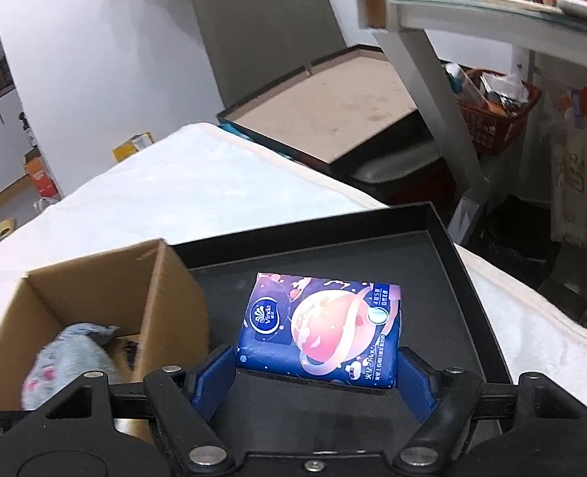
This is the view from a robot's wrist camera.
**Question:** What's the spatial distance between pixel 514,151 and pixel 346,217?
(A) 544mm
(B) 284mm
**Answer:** A

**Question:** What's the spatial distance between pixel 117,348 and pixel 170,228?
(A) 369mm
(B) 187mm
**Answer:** B

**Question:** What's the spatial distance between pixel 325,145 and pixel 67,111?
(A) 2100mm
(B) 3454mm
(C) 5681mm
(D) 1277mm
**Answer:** D

